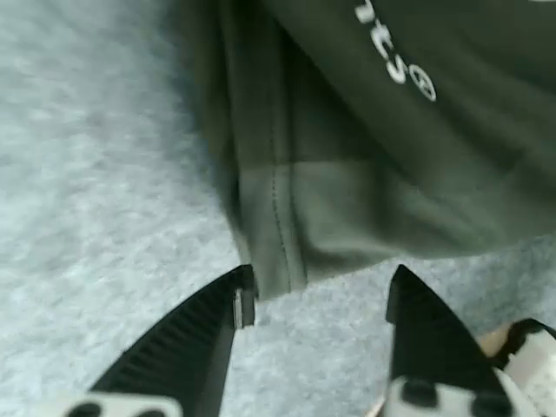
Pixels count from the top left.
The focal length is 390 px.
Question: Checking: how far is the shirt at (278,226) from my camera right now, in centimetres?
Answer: 14.1 centimetres

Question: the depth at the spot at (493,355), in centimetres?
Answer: 20.8 centimetres

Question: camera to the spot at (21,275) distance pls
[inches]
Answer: 5.3 inches

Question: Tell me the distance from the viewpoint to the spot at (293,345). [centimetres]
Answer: 17.5 centimetres

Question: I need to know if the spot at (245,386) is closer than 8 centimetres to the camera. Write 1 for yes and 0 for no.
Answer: 0

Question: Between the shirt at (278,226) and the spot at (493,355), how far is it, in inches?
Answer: 5.9 inches

